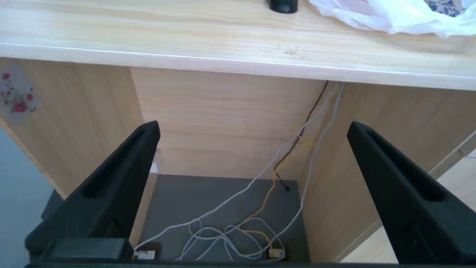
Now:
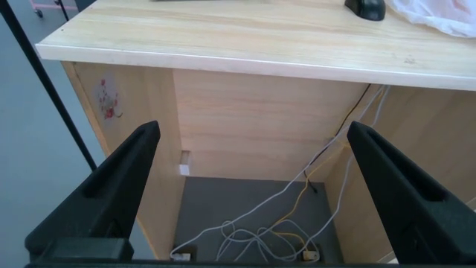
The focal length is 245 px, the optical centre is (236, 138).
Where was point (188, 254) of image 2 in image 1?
[153, 252]
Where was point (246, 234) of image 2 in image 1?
[213, 231]
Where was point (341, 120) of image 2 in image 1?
[304, 118]
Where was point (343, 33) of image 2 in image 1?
[238, 25]
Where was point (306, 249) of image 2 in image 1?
[270, 246]
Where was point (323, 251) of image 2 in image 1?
[290, 248]
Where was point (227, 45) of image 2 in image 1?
[103, 37]
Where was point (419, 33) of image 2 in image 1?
[321, 26]
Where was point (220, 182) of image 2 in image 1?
[191, 179]
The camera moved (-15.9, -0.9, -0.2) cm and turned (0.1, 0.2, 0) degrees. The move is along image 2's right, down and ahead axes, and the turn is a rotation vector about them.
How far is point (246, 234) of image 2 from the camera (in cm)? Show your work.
Same point in image 1: (213, 231)
Lens distortion: small
Corrected for the turn = (213, 231) rotated by (-0.1, -0.2, 0) degrees = (212, 232)
Disparity in x = 212 - 246 = -34 px
Pixels from centre = 212 - 236 = -24 px
Depth = (focal length × move right - pixels from centre × move ahead) / disparity = (245 × (-15.9) - (-24) × (-0.2)) / (-34) = (-3895.5 - 4.8) / (-34) = -3900.3 / (-34) = 114.7 cm
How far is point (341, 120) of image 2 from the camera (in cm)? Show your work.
Same point in image 1: (304, 118)
Lens distortion: small
Corrected for the turn = (304, 118) rotated by (-0.1, -0.2, 0) degrees = (303, 118)
Disparity in x = 303 - 341 = -38 px
Pixels from centre = 303 - 236 = 67 px
Depth = (focal length × move right - pixels from centre × move ahead) / disparity = (245 × (-15.9) - 67 × (-0.2)) / (-38) = (-3895.5 - (-13.4)) / (-38) = -3882.1 / (-38) = 102.2 cm
